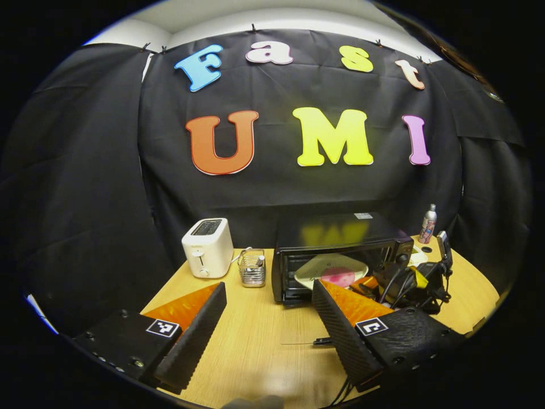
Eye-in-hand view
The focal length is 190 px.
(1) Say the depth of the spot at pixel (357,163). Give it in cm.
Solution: The depth is 67.9 cm.
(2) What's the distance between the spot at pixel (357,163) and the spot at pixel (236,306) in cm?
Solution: That's roughly 72.0 cm.
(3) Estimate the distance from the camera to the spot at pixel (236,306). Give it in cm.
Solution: Close to 38.6 cm.
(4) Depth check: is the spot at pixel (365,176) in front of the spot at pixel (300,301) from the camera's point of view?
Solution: no
